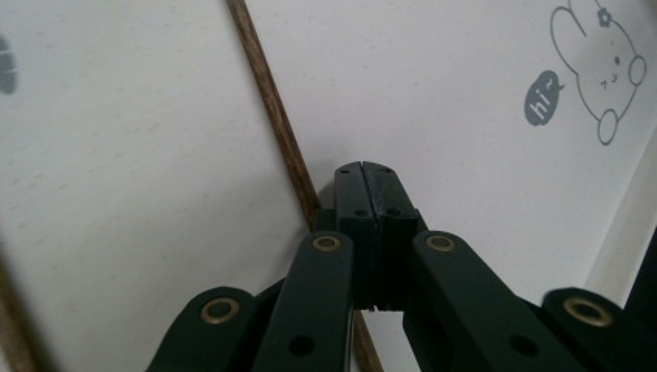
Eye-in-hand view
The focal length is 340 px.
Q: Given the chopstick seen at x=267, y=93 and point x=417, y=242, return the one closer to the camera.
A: Point x=417, y=242.
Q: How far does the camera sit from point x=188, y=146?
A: Roughly 9.3 centimeters.
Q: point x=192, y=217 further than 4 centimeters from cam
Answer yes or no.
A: Yes.
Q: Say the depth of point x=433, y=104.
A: Roughly 12.8 centimeters.
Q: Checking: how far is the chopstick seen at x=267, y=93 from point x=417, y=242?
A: Roughly 6.3 centimeters.
